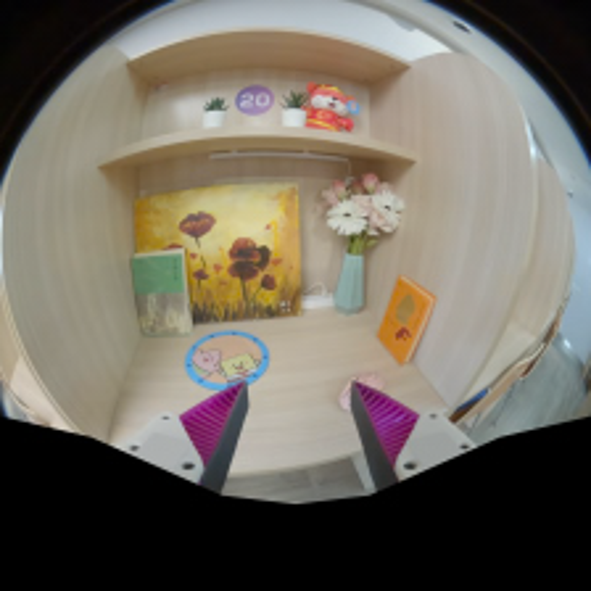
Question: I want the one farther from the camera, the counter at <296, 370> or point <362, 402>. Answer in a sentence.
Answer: Looking at the counter at <296, 370> and point <362, 402>, the one further back is the counter at <296, 370>.

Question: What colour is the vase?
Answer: Pale blue-green

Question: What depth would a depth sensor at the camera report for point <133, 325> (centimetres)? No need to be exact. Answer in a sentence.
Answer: From where the picture was taken, point <133, 325> is about 54 cm away.

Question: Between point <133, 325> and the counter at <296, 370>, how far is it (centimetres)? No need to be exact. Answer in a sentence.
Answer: The counter at <296, 370> and point <133, 325> sit about 48 cm from each other.

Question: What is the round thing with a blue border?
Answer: It looks like a flat mat or coaster with cartoon characters on it.

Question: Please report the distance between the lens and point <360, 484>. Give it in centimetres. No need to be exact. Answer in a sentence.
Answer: Seen from the camera, point <360, 484> lies at a depth of 79 cm.

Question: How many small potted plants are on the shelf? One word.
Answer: Two

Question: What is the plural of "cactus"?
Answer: The plural of "cactus" is "cacti" or "cactuses".

